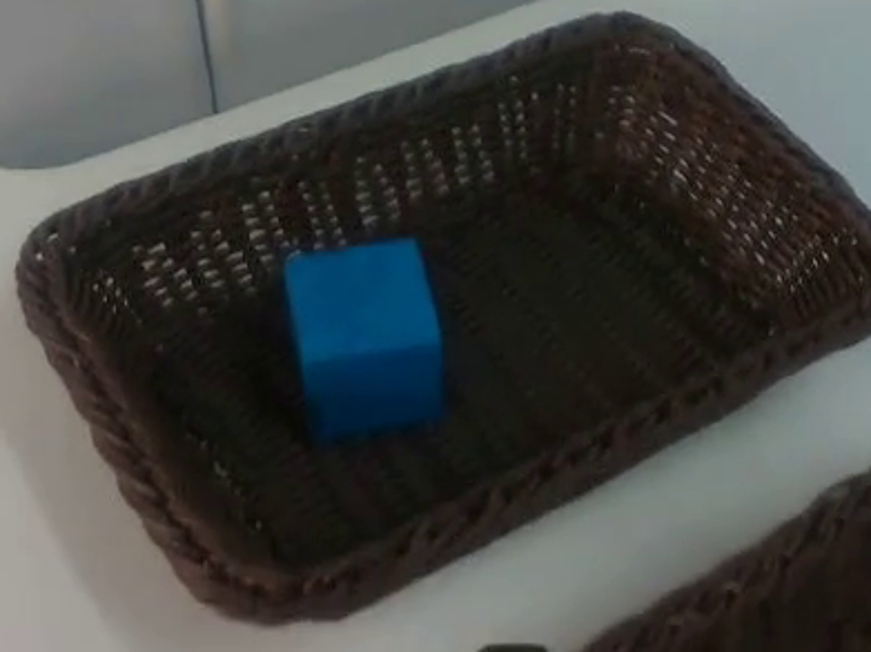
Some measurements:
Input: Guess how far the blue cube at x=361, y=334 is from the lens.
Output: About 47.1 centimeters.
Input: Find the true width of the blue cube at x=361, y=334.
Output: Roughly 5.0 centimeters.
